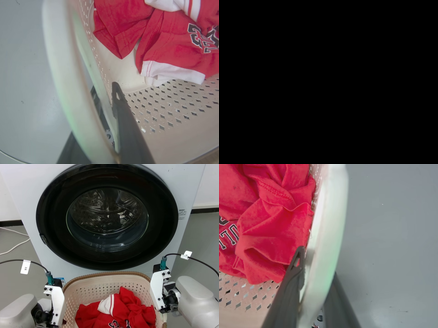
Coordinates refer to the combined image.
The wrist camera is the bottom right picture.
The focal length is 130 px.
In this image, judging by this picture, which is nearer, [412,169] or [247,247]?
[247,247]

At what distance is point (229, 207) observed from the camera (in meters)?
0.146

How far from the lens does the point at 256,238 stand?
132mm

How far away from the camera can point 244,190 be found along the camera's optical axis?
14.1 cm

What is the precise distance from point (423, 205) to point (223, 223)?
539mm

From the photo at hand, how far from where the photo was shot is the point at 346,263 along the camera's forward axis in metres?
0.416

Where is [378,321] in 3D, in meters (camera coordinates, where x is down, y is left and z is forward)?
(0.256, -0.167, 0.487)

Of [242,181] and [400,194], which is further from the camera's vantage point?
[400,194]

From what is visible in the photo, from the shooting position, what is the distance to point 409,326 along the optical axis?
1.645ft

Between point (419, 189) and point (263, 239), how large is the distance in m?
0.506

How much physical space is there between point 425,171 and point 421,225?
0.560 feet

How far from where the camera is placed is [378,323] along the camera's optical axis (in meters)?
0.489

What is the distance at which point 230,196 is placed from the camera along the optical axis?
13.9 centimetres

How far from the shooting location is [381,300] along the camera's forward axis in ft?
1.524

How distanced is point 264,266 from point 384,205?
43.3 cm

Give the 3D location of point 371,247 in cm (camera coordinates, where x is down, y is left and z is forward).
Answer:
(0.3, -12.6, 42.5)

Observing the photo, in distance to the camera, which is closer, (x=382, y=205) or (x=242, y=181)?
(x=242, y=181)
